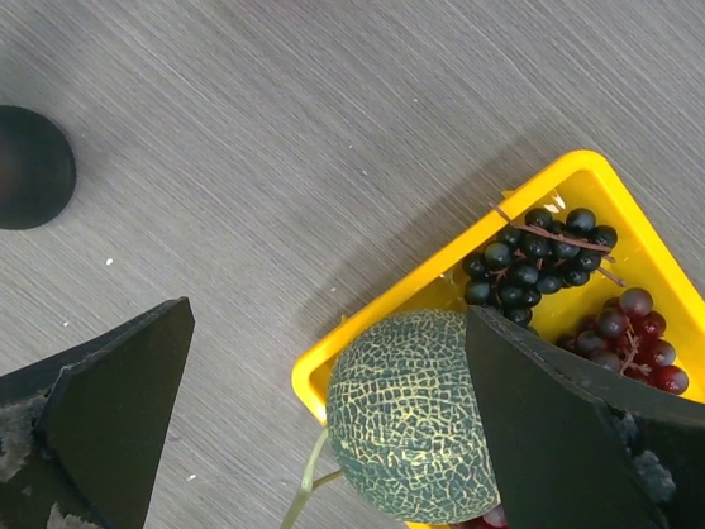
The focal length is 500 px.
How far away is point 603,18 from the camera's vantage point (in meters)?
0.36

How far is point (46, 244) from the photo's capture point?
0.37 metres

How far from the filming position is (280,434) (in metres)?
0.40

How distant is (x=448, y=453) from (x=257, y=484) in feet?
0.73

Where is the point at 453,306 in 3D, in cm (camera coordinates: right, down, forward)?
(7.6, 3.2, 38.0)

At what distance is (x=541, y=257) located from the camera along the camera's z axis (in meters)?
0.33

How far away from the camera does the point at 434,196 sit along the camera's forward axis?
1.222 ft

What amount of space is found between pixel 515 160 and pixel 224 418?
30.1 centimetres

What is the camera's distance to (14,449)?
6.8cm

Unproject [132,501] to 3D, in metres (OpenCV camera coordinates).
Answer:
(-0.049, 0.053, 0.109)

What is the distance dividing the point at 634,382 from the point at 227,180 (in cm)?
32.3

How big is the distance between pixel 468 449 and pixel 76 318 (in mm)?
307

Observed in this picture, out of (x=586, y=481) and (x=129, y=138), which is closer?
(x=586, y=481)

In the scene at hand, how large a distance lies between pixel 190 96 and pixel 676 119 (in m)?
0.36

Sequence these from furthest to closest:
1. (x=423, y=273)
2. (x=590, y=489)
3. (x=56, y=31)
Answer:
(x=56, y=31) > (x=423, y=273) > (x=590, y=489)

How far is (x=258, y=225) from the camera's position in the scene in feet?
1.22

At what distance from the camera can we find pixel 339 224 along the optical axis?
0.37 meters

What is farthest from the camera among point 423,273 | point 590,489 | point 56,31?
point 56,31

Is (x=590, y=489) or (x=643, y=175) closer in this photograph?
(x=590, y=489)

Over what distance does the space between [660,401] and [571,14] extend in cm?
36.1

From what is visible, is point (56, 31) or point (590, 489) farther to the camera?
point (56, 31)

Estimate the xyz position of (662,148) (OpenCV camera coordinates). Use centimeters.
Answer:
(23.1, -8.6, 37.3)

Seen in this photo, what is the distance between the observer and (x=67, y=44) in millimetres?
349
